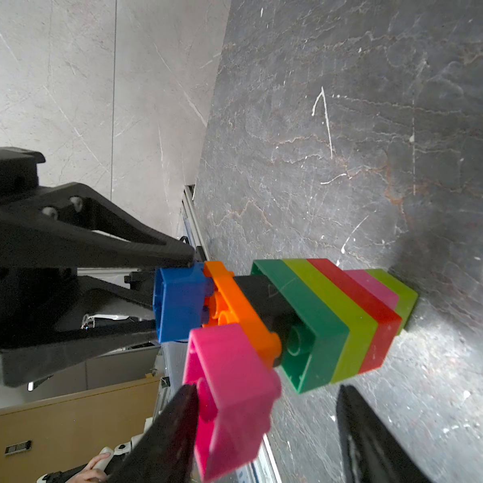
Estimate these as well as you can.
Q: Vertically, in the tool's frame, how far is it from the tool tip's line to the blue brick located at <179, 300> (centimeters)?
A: To bring the jaws onto the blue brick located at <179, 300> vertically in the wrist view, the gripper should travel 0.7cm up.
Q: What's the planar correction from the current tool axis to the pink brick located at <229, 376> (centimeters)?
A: Pointing the fingers straight at the pink brick located at <229, 376> calls for a shift of 1.4cm left and 1.6cm up.
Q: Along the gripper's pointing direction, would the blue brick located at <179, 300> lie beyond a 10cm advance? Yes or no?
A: No
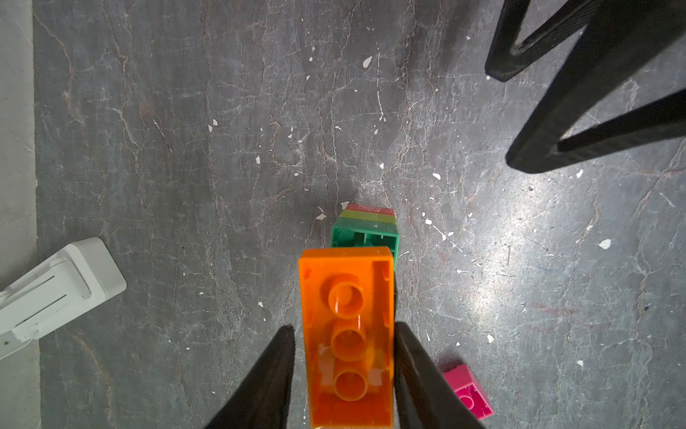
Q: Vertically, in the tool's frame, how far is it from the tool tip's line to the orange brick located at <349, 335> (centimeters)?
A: To bring the jaws onto the orange brick located at <349, 335> vertically in the wrist view, the gripper should travel 0.9cm up.
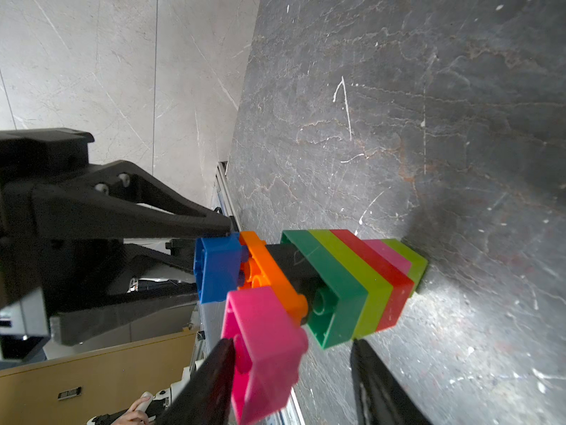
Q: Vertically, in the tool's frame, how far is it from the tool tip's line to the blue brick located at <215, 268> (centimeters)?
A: To bring the jaws onto the blue brick located at <215, 268> vertically in the wrist view, the gripper should travel 0.6cm up.
